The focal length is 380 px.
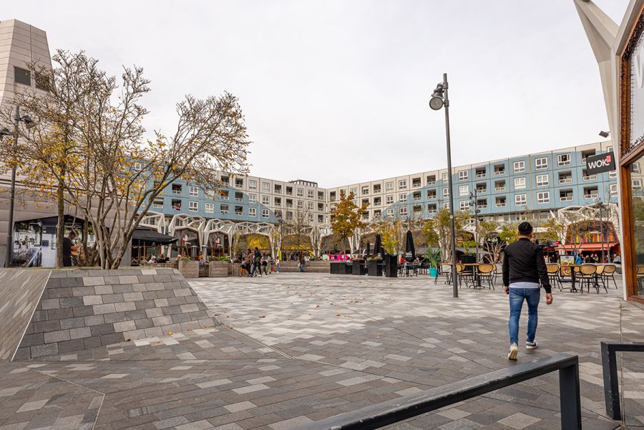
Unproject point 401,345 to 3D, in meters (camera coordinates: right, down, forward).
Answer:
(1.21, 1.99, 5.83)

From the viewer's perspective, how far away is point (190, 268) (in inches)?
895

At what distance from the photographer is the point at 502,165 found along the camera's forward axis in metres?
55.8

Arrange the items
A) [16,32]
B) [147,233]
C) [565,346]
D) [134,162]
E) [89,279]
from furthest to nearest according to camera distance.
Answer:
1. [16,32]
2. [147,233]
3. [134,162]
4. [89,279]
5. [565,346]

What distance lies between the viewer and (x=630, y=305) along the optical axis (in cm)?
993

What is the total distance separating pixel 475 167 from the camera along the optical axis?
193ft

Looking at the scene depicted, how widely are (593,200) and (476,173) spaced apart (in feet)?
51.3

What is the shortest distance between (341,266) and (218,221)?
98.0 ft

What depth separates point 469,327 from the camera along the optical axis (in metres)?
7.14

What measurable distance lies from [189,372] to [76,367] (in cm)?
168

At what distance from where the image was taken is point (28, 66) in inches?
383

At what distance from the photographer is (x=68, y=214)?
17.9 meters

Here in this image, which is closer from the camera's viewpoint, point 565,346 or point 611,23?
point 565,346

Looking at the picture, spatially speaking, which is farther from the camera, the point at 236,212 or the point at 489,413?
the point at 236,212

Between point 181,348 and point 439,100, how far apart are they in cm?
1033

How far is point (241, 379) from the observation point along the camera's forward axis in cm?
433

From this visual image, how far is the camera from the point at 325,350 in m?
5.64

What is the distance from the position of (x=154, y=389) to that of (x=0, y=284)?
736 centimetres

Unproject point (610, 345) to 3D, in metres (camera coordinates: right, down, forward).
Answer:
(2.13, 0.96, 2.82)

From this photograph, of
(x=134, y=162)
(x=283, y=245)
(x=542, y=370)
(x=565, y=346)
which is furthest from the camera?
(x=283, y=245)

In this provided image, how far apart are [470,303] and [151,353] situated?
8161mm

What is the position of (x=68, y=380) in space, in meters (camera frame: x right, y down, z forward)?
(-2.90, 1.89, 4.36)

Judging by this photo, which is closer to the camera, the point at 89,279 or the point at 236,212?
the point at 89,279
